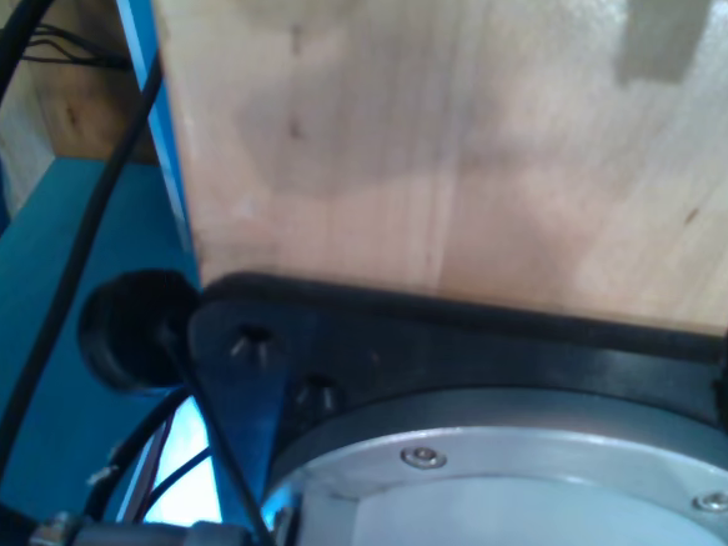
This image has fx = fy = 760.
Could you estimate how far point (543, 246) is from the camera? 12.1 cm.
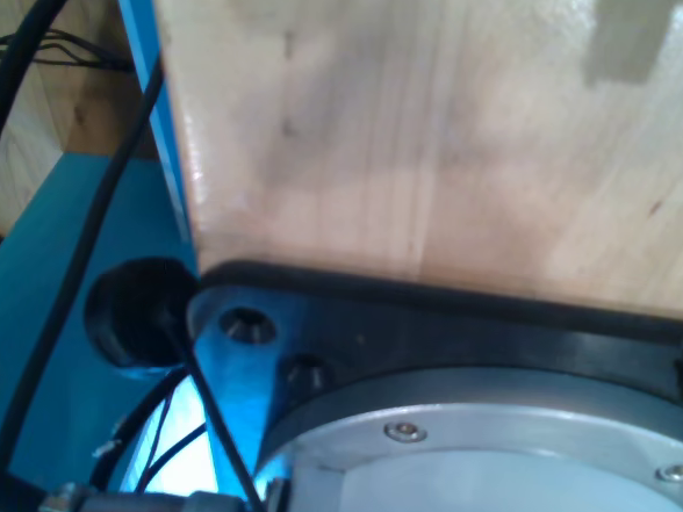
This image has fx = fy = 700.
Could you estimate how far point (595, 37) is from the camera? 9.4 cm.
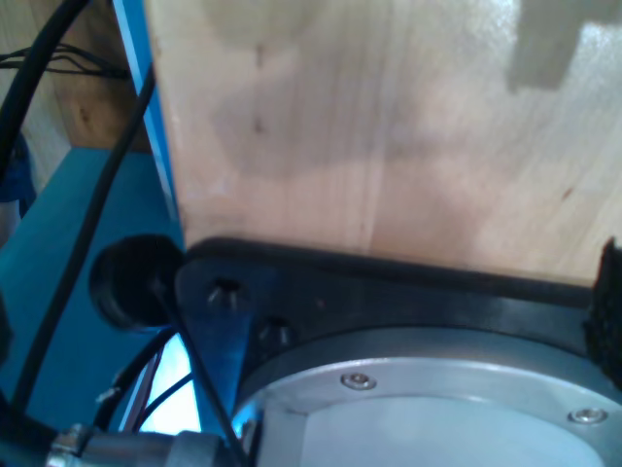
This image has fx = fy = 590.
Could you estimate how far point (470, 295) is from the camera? 12.9 cm.
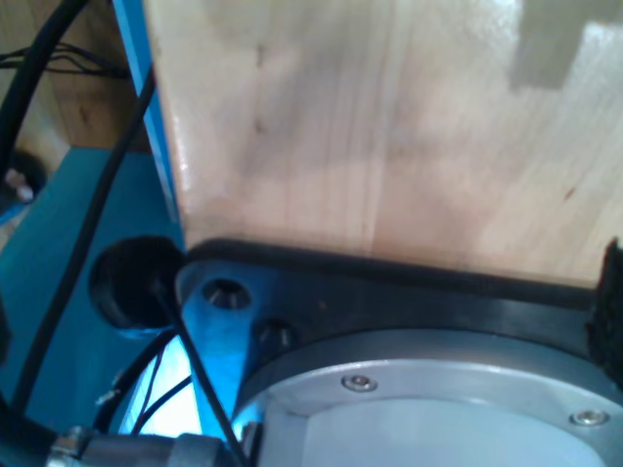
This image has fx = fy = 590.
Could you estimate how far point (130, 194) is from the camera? 125.5 cm.
